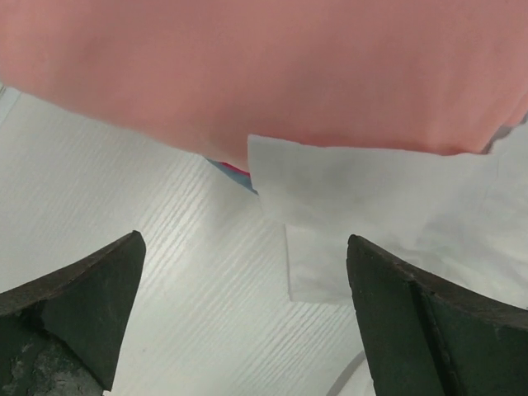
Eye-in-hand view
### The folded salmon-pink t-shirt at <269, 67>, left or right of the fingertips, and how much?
right by 0.011 m

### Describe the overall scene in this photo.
A salmon-pink piece of fabric fills the top of the view, with a white, cloth-like piece beside and below it, and a little blue and red showing at its edge. They lie on a pale grey surface with a faint grain. Two dark gripper fingers reach in from the bottom corners.

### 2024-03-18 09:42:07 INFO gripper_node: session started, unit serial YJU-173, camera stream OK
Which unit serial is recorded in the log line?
YJU-173

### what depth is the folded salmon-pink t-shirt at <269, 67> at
0.155 m

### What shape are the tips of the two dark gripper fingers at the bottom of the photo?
Angular, tapering to a point

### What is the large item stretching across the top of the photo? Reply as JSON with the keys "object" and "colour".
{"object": "piece of fabric", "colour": "salmon pink"}

